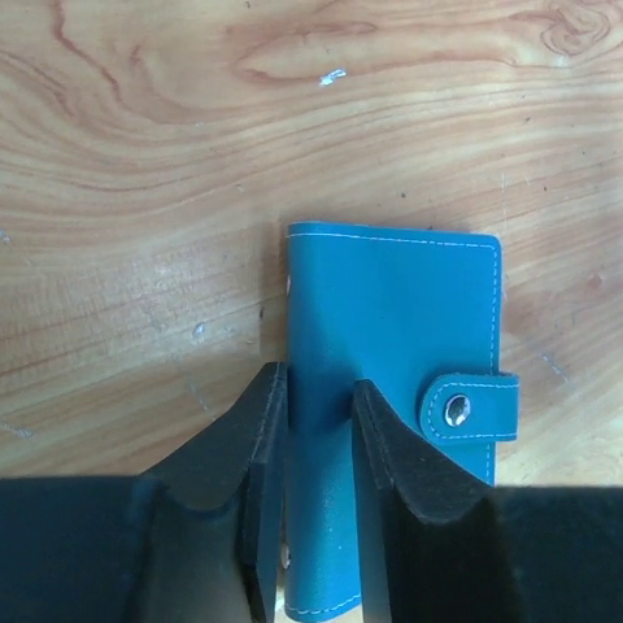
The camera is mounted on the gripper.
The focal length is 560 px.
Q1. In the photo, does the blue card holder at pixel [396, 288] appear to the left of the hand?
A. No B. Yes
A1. A. No

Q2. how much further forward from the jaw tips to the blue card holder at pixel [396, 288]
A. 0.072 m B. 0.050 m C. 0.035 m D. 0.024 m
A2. D. 0.024 m

